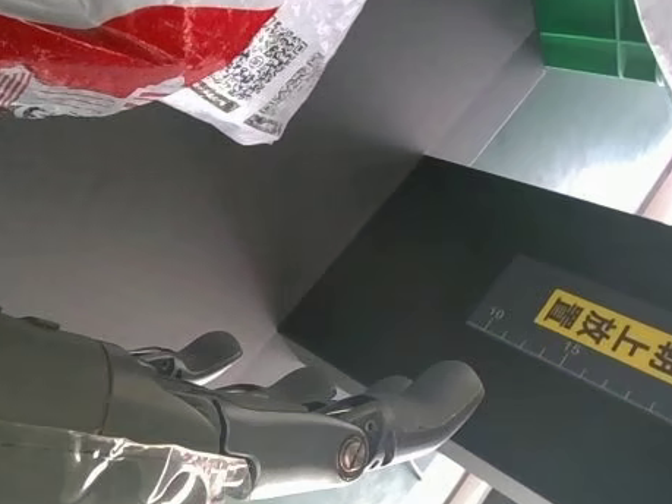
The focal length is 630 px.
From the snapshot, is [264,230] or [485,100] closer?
[264,230]

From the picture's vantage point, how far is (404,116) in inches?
15.03

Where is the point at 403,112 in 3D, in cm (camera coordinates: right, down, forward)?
(4.0, -8.5, 37.9)

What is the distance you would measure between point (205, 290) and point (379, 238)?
0.369 ft

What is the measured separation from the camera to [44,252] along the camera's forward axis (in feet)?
0.79

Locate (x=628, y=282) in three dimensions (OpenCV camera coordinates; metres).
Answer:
(0.137, 0.014, 0.302)

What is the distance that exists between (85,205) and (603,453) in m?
0.23

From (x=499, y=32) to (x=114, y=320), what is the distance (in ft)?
1.06

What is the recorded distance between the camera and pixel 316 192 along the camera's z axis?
1.127 feet

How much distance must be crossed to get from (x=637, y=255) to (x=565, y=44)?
9.01 inches

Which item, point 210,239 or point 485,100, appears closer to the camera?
point 210,239

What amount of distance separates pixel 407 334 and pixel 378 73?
14.6 centimetres

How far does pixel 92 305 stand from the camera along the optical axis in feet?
0.86

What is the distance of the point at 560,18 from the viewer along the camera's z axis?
1.501ft

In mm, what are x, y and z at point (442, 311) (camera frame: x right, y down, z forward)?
(53, 30, 321)

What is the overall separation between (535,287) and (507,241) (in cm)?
3.4

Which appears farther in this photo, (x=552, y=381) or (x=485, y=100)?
(x=485, y=100)

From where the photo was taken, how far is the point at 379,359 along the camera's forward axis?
314 mm

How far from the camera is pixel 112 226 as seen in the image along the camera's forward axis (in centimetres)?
25.7

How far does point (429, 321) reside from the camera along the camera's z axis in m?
0.32

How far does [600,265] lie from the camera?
0.31 metres
